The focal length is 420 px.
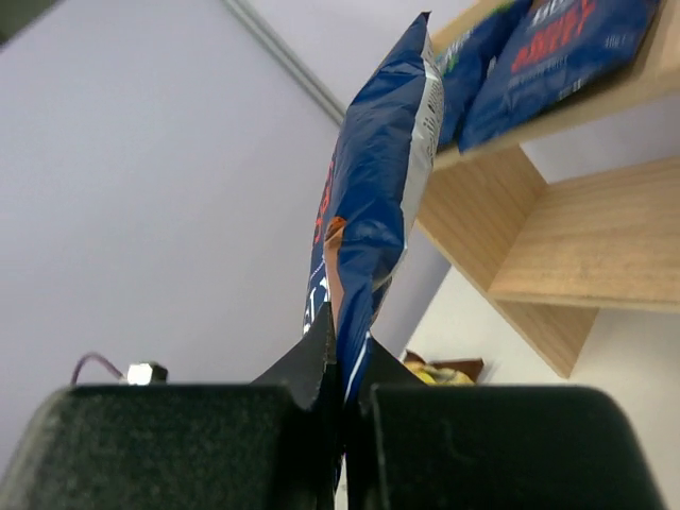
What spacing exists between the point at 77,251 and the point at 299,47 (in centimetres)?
58.3

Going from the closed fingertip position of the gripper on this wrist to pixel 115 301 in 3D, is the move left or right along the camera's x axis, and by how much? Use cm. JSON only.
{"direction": "left", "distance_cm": 39.7}

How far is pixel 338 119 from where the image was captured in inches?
36.90

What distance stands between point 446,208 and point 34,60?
28.29 inches

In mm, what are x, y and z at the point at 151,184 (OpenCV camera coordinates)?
(-353, -138, 758)

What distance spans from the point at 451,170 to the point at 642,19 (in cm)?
27.8

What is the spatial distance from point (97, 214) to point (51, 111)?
0.185 meters

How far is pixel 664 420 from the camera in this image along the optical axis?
492 millimetres

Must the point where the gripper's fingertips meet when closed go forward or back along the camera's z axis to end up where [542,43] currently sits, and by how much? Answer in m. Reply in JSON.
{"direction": "forward", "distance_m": 0.152}

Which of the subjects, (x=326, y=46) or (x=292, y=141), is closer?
(x=326, y=46)

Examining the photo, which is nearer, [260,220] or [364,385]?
[364,385]

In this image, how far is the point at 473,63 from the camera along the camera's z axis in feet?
1.215

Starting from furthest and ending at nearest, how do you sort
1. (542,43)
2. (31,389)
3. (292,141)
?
1. (292,141)
2. (31,389)
3. (542,43)

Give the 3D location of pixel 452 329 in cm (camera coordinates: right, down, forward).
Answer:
(22.9, 14.9, 88.2)

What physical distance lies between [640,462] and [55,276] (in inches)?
32.28

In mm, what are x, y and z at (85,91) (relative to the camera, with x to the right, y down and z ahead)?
(-452, -293, 719)

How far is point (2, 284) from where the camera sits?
0.647 metres

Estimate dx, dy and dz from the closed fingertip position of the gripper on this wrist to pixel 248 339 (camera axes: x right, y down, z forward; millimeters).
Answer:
(-189, 139, 676)

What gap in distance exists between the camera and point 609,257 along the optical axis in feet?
1.430

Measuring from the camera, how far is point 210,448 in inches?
1.20

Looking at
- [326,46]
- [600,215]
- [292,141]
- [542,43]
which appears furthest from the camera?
[292,141]

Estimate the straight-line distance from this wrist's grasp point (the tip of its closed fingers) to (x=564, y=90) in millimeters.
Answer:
213

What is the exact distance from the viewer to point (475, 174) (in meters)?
0.532

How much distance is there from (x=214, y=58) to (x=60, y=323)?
568 mm

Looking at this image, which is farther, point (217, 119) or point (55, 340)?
point (217, 119)

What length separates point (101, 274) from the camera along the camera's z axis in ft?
2.334

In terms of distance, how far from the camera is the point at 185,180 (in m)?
0.787
